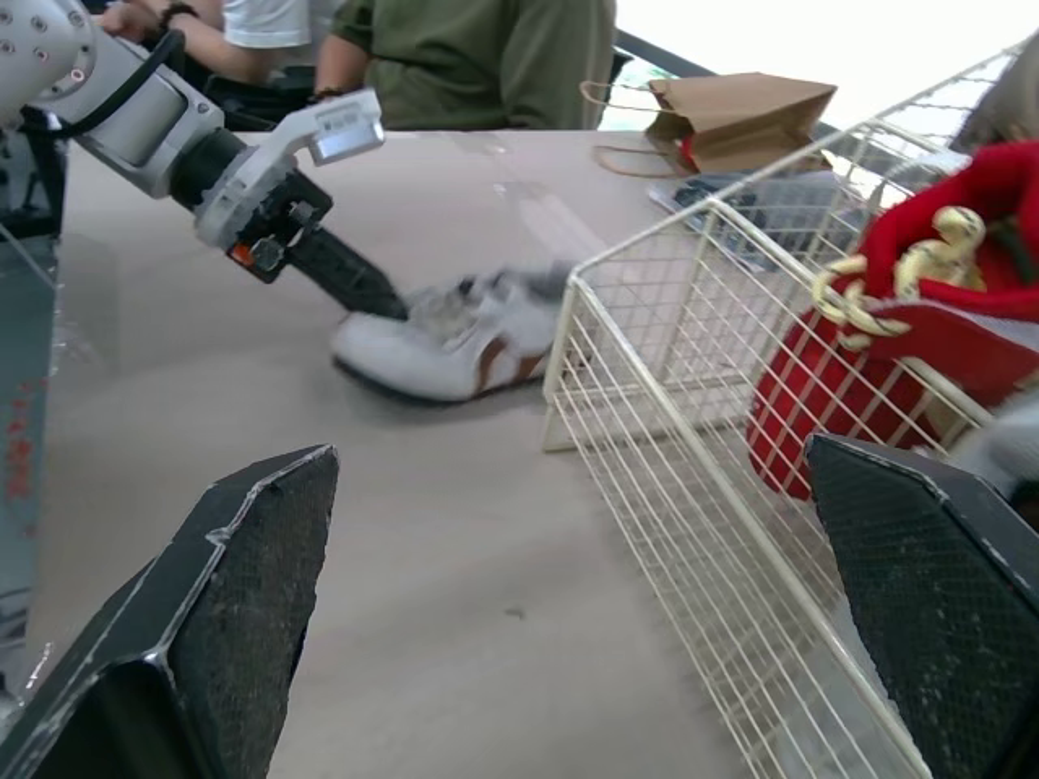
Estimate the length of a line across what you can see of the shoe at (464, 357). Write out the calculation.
True span ~ 6.6 cm
Opposite edges: (443, 289), (476, 396)
Apparent span = sqrt((476 - 443)**2 + (396 - 289)**2) = 112 px
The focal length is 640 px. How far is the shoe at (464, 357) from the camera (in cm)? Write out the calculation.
Distance from the camera = focal length * true span / apparent span = 640 * 6.6 / 112 = 37.7 cm
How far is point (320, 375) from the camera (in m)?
0.355
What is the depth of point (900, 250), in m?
0.199
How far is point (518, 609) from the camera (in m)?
0.268
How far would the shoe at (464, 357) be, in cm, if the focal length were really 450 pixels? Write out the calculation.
Distance from the camera = focal length * true span / apparent span = 450 * 6.6 / 112 = 26.5 cm
